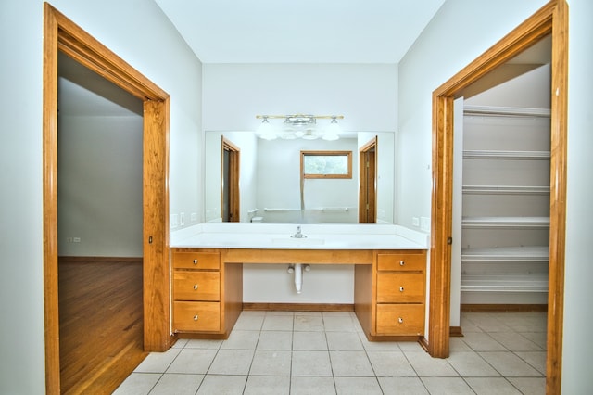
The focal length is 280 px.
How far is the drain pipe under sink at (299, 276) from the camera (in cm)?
260.2
